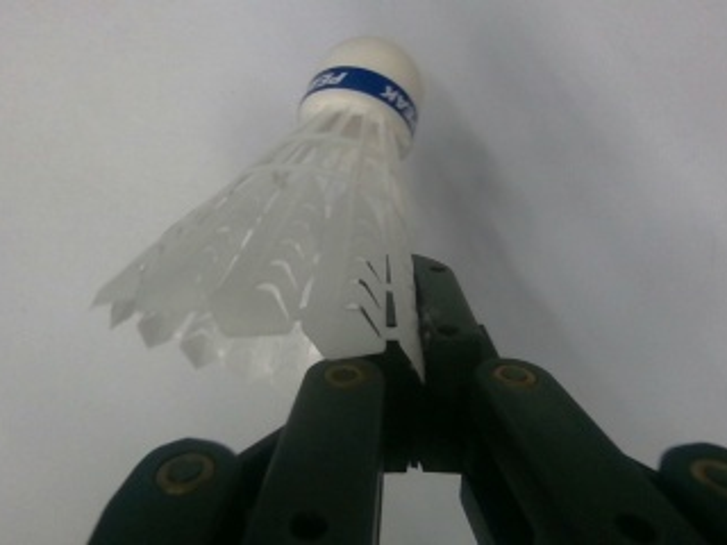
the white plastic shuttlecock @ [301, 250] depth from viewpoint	2.7 in
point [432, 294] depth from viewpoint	3.6 in
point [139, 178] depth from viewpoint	6.7 in
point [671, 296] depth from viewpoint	6.9 in
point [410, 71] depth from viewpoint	3.4 in
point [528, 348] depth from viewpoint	6.9 in
